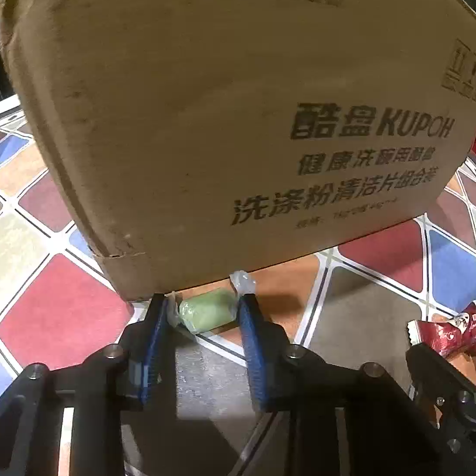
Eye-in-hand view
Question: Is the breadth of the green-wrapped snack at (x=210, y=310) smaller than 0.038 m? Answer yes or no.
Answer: Yes

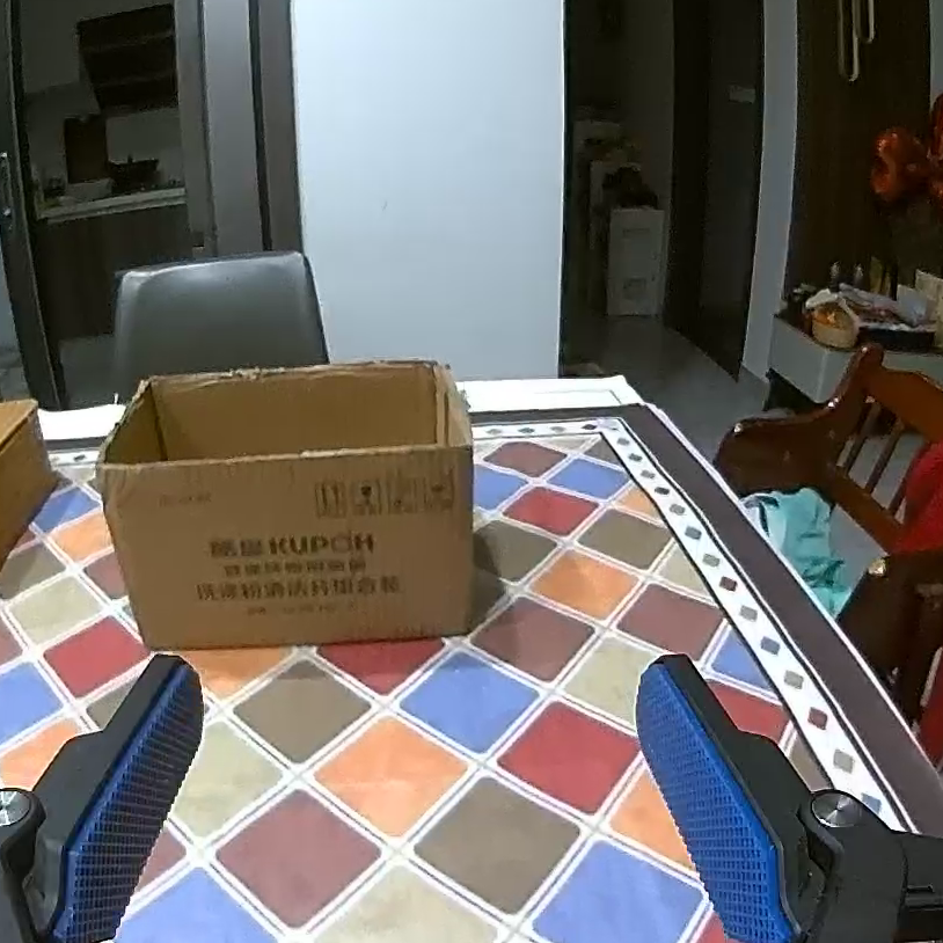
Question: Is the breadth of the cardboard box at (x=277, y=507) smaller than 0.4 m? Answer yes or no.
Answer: Yes

